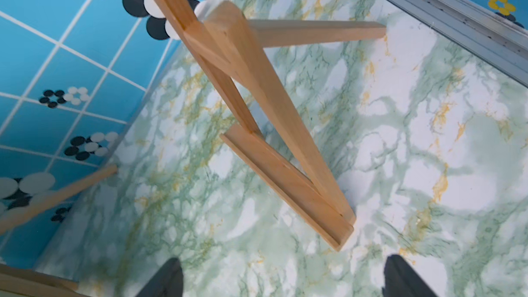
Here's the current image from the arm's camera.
how to center the jaws on the wooden easel seen at <226, 42>? left or right, up or down, how much
Report lengths in mm. No need to be exact.
Answer:
left: 24 mm and up: 53 mm
Range to the wooden easel seen at <226, 42> (mm)? No need to be exact.
Answer:
135 mm
